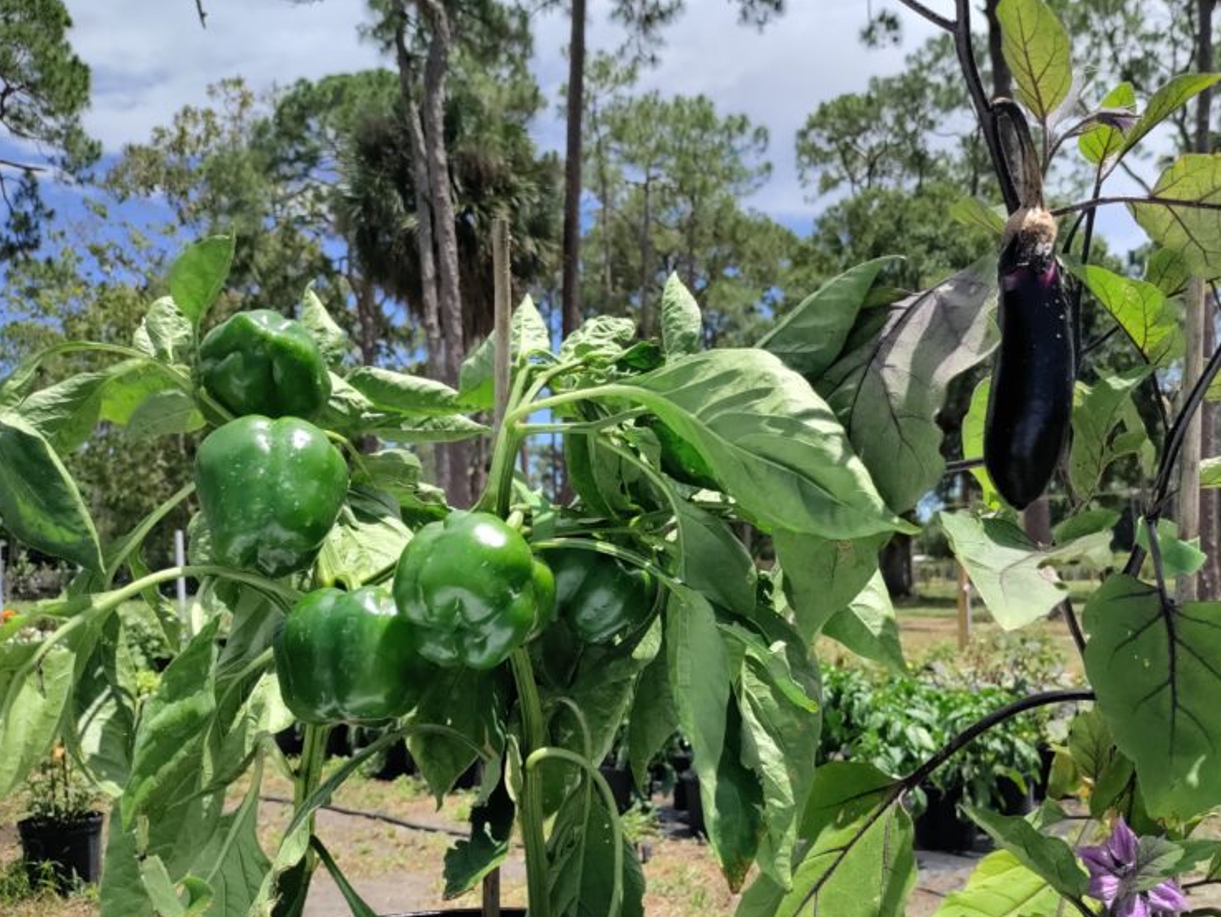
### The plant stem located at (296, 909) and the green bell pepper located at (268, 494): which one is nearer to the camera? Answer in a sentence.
Of the plant stem located at (296, 909) and the green bell pepper located at (268, 494), the camera is closer to the green bell pepper.

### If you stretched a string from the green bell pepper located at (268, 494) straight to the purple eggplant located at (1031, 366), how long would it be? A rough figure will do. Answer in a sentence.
A straight line from the green bell pepper located at (268, 494) to the purple eggplant located at (1031, 366) would be 0.39 m long.

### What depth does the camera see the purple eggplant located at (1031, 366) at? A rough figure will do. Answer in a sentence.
The purple eggplant located at (1031, 366) sits 0.78 m from the camera.

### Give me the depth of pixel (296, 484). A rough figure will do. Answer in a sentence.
The z-distance from the camera to pixel (296, 484) is 0.81 m.

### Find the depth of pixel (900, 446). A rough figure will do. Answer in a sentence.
Looking through the camera, pixel (900, 446) is about 0.83 m away.

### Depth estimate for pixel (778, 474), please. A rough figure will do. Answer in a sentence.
The range from the camera to pixel (778, 474) is 0.77 m.

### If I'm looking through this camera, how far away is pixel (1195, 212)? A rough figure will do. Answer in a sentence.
From where the picture was taken, pixel (1195, 212) is about 0.87 m away.

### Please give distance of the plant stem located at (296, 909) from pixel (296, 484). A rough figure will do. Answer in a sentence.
The plant stem located at (296, 909) and pixel (296, 484) sit about 0.30 m from each other.

